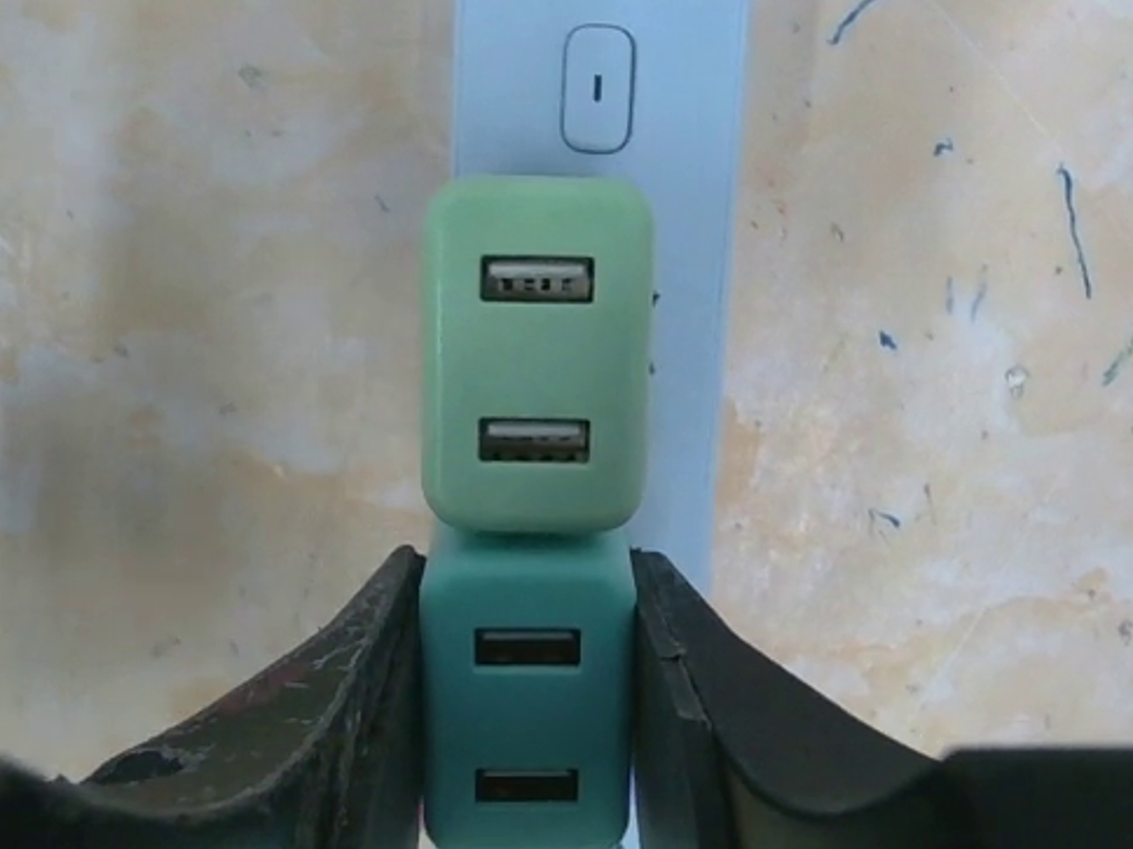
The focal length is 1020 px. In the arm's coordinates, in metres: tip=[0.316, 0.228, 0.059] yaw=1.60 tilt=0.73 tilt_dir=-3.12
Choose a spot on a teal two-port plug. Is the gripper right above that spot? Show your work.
Teal two-port plug: at (525, 714)
Spot straight below the gripper: (540, 567)
Gap right in the image ≈ -0.001 m
Gap up in the image ≈ -0.010 m
Image right, in the arm's axes = (cos(yaw), sin(yaw)) = (cos(1.60), sin(1.60)) = (-0.029, 1.000)
Image up, in the arm's axes = (-sin(yaw), cos(yaw)) = (-1.000, -0.029)
Move = gap right × image right + gap up × image up = -0.001 × (-0.029, 1.000) + (-0.010) × (-1.000, -0.029) = (0.010, -0.001) m
Target = tip + move = (0.316, 0.228) + (0.010, -0.001) = (0.326, 0.227) m
Distance to move = √(0.010² + (-0.001)²) = 0.010 m
Lined up (within 0.02 m)? 0.010 < 0.02, so yes
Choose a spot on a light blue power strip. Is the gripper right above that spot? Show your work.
Light blue power strip: at (598, 1)
Spot straight below the gripper: (540, 567)
Gap right in the image ≈ 0.008 m
Gap up in the image ≈ 0.083 m
Image right, in the arm's axes = (cos(yaw), sin(yaw)) = (cos(1.60), sin(1.60)) = (-0.029, 1.000)
Image up, in the arm's axes = (-sin(yaw), cos(yaw)) = (-1.000, -0.029)
Move = gap right × image right + gap up × image up = 0.008 × (-0.029, 1.000) + 0.083 × (-1.000, -0.029) = (-0.083, 0.006) m
Target = tip + move = (0.316, 0.228) + (-0.083, 0.006) = (0.233, 0.234) m
Distance to move = √((-0.083)² + 0.006²) = 0.083 m
Lined up (within 0.02 m)? 0.083 ≥ 0.02, so no
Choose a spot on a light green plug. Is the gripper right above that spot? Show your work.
Light green plug: at (537, 356)
Spot straight below the gripper: (540, 567)
Gap right in the image ≈ 0.000 m
Gap up in the image ≈ 0.033 m
Image right, in the arm's axes = (cos(yaw), sin(yaw)) = (cos(1.60), sin(1.60)) = (-0.029, 1.000)
Image up, in the arm's axes = (-sin(yaw), cos(yaw)) = (-1.000, -0.029)
Move = gap right × image right + gap up × image up = 0.000 × (-0.029, 1.000) + 0.033 × (-1.000, -0.029) = (-0.033, -0.001) m
Target = tip + move = (0.316, 0.228) + (-0.033, -0.001) = (0.283, 0.227) m
Distance to move = √((-0.033)² + (-0.001)²) = 0.033 m
Lined up (within 0.02 m)? 0.033 ≥ 0.02, so no
